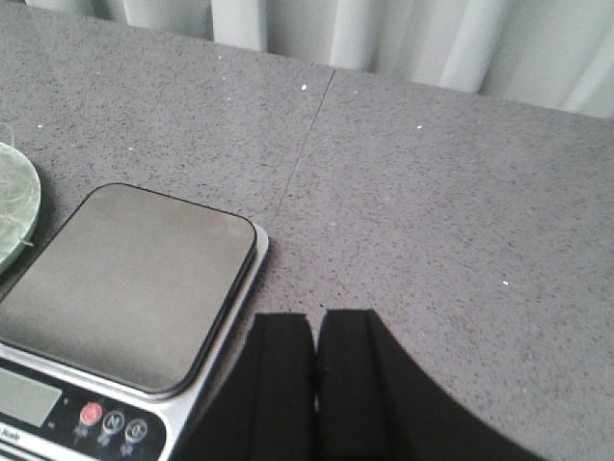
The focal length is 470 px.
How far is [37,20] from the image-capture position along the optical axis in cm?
58.0

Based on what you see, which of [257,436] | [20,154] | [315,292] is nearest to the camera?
[257,436]

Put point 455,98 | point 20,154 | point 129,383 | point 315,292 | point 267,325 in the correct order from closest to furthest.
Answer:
1. point 267,325
2. point 129,383
3. point 315,292
4. point 20,154
5. point 455,98

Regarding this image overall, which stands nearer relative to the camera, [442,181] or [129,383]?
[129,383]

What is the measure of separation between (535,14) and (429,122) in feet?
0.496

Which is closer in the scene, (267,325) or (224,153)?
(267,325)

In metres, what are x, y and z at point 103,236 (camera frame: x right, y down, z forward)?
(-0.146, 0.004, 0.342)

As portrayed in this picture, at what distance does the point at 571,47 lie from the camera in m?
0.506

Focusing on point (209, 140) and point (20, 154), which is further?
point (209, 140)

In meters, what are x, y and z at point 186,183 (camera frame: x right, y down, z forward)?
(-0.109, -0.042, 0.430)

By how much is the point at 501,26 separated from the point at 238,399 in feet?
1.713

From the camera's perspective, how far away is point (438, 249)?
0.400m

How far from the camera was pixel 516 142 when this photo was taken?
1.618 ft

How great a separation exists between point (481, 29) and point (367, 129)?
15.5 cm

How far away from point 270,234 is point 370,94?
0.227 meters

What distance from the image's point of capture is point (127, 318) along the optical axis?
0.305 metres

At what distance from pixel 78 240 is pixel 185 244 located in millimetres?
75

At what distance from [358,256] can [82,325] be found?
0.681ft

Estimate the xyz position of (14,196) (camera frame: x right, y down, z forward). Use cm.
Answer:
(-24.0, -2.8, 39.2)

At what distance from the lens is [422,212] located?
1.396 ft

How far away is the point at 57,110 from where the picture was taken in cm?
48.1

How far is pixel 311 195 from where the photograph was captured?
430mm

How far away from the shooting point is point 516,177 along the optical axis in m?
0.460
